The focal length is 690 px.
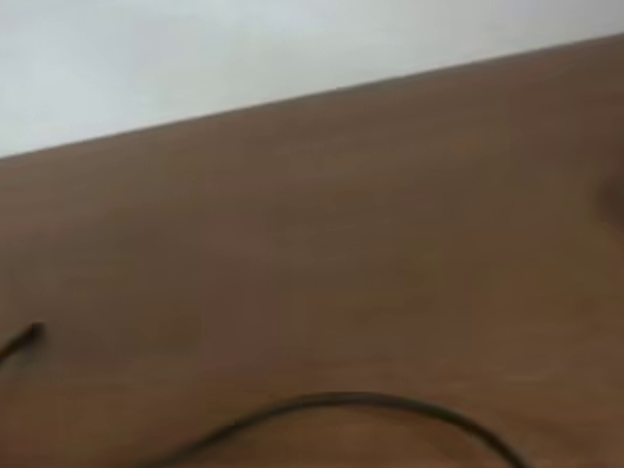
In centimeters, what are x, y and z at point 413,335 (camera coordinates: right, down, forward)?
(5.0, 5.1, 34.3)

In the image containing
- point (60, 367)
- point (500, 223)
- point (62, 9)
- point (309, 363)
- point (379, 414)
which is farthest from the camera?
point (62, 9)

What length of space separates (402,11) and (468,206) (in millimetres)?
222

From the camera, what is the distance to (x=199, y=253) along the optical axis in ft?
1.456

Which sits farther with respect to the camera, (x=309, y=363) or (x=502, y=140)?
(x=502, y=140)

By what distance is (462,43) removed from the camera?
586mm

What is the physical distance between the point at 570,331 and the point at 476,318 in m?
0.043

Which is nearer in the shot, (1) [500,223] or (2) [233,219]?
(1) [500,223]

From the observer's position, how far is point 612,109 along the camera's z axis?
482 mm

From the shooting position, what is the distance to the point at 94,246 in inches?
18.94

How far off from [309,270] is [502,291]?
109 mm

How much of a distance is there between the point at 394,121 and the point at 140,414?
30.7 centimetres

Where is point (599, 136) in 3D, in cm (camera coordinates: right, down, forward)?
(18.4, -6.2, 45.8)

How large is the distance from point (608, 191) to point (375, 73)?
0.255 m

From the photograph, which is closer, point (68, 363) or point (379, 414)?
point (379, 414)

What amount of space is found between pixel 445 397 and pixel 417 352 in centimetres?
3.1

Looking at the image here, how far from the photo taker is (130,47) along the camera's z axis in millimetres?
598

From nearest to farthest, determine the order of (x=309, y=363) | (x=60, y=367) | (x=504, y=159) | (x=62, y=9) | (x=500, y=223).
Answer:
(x=309, y=363) → (x=60, y=367) → (x=500, y=223) → (x=504, y=159) → (x=62, y=9)

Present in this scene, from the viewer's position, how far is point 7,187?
0.602 metres

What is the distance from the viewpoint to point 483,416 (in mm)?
295

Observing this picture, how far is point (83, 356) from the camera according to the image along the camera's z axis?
381 millimetres

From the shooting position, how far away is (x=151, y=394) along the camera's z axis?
0.346m

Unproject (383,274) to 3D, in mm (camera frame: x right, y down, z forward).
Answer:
(40, 23, 388)
